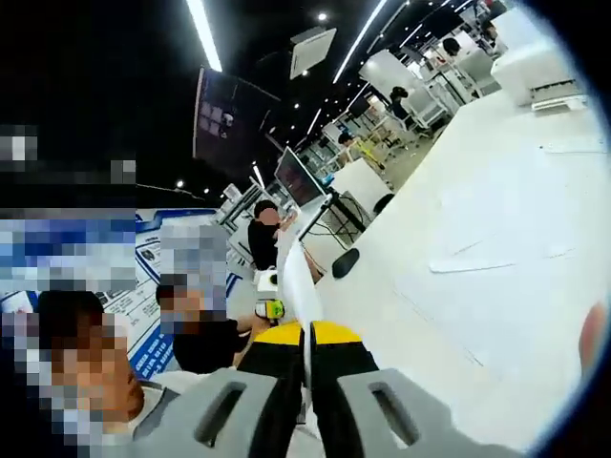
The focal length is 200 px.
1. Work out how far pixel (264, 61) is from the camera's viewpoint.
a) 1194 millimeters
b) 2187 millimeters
b
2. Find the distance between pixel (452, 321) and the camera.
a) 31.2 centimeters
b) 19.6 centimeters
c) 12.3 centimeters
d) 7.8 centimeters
b
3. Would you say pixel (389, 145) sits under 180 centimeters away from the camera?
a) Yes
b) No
b
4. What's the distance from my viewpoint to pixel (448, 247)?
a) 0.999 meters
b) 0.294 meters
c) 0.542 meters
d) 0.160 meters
b
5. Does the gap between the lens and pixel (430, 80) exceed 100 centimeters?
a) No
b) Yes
b
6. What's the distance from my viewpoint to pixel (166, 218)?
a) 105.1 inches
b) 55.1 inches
a
